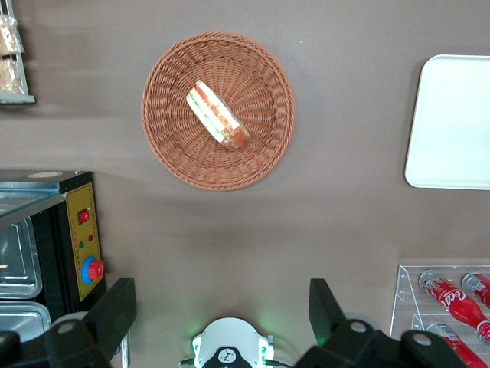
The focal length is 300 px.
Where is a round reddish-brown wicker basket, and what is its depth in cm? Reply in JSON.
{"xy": [168, 146], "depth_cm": 60.5}
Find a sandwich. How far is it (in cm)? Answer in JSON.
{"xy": [217, 115], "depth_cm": 51.5}
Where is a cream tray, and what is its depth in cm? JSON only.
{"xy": [452, 123], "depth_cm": 60.5}
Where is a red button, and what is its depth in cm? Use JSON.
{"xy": [83, 216], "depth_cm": 60.4}
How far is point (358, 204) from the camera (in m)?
0.655
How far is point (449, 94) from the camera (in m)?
0.592
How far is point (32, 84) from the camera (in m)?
0.607
